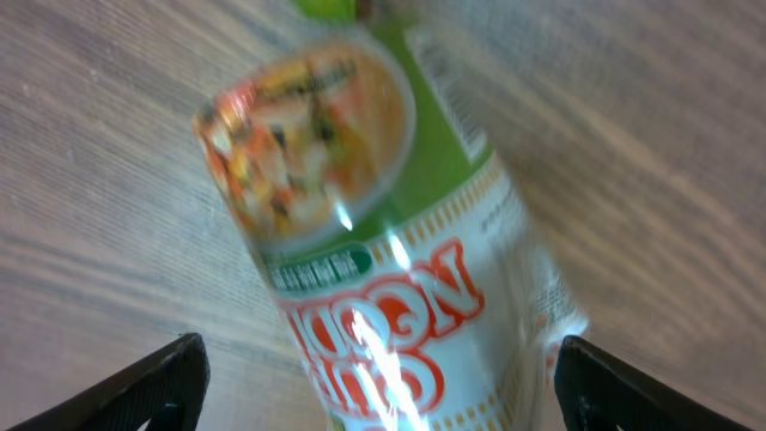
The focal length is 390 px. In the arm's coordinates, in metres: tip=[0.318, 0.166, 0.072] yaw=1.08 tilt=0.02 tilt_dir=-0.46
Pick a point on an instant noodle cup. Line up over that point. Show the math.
Instant noodle cup: pixel (358, 216)
Where the gripper would land: (380, 215)
Gap right in the image ≈ -0.006 m
Gap up in the image ≈ 0.032 m
Image right, in the arm's axes = (cos(yaw), sin(yaw)) = (cos(1.08), sin(1.08)) = (0.471, 0.882)
Image up, in the arm's axes = (-sin(yaw), cos(yaw)) = (-0.882, 0.471)
Move = gap right * image right + gap up * image up = -0.006 * (0.471, 0.882) + 0.032 * (-0.882, 0.471) = (-0.031, 0.010) m
Target = tip + move = (0.318, 0.166) + (-0.031, 0.010) = (0.287, 0.176) m
Length of the move = sqrt((-0.031)^2 + 0.010^2) = 0.033 m
Lined up to begin with (within 0.02 m)? 0.033 >= 0.02, so no
